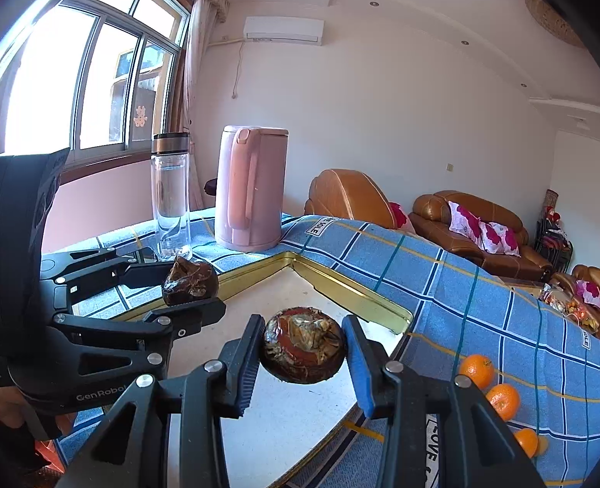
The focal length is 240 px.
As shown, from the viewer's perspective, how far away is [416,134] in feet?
7.253

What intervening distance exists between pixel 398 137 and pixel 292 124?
114.3 centimetres

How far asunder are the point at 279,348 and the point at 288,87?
256.3 centimetres

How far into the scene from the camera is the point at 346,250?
16.35 inches

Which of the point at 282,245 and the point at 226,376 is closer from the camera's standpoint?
the point at 226,376

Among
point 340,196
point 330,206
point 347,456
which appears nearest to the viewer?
point 347,456

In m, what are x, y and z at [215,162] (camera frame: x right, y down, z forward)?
(-0.917, -0.892, 2.362)

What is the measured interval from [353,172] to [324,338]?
1520mm

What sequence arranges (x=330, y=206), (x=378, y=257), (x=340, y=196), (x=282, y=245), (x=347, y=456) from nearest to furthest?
(x=347, y=456) < (x=378, y=257) < (x=282, y=245) < (x=340, y=196) < (x=330, y=206)

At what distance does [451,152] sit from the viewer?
2.261m

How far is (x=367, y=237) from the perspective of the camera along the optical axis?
0.425 meters

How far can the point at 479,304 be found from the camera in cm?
28.4

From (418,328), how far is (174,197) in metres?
0.406

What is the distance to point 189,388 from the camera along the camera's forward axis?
0.193ft

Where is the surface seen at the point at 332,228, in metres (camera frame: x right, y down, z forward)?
(0.063, -0.029, 0.450)

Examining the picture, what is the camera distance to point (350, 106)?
212.7 cm

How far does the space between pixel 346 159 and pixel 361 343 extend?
2501 millimetres

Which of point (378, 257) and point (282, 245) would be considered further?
point (282, 245)

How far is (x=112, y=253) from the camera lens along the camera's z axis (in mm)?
143

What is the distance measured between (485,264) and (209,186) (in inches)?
106.96

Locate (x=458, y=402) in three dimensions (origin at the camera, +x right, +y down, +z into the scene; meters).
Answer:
(0.049, 0.047, 0.048)

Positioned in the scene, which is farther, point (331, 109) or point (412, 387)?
point (331, 109)

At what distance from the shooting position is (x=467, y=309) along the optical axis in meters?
0.288
